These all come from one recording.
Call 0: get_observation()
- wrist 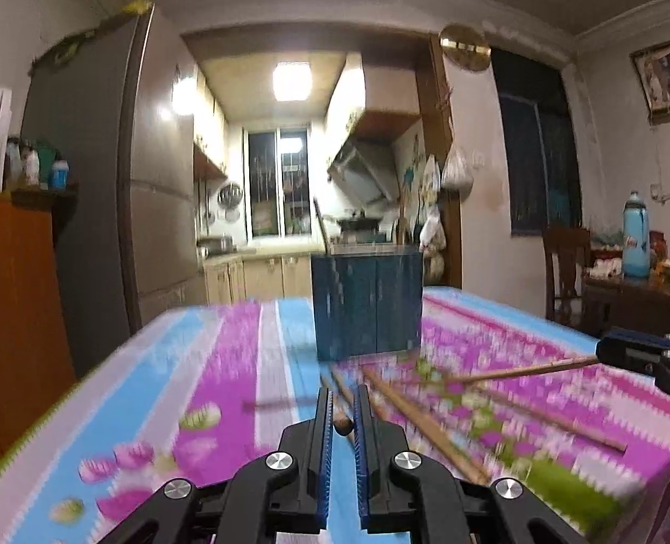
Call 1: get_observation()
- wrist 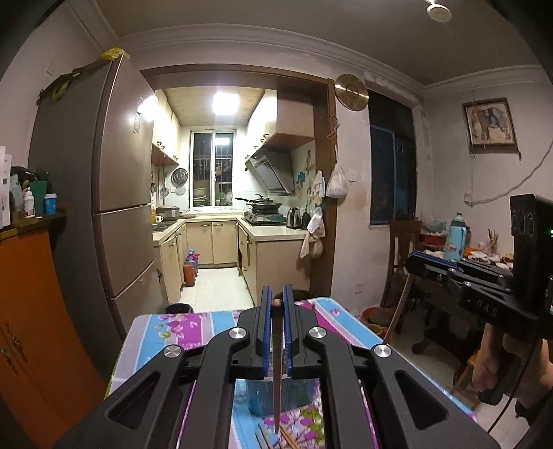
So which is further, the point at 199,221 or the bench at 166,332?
The point at 199,221.

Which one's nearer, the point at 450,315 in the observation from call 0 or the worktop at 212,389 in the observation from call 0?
The worktop at 212,389 in the observation from call 0.

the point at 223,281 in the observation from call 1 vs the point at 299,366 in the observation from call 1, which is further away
The point at 223,281 in the observation from call 1.

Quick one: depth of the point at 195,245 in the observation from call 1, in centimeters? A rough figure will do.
302 cm.

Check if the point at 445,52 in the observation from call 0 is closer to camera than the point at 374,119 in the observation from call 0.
Yep.

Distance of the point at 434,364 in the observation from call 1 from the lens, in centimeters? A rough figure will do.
105 cm.

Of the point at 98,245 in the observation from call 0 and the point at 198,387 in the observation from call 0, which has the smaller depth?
The point at 198,387 in the observation from call 0.

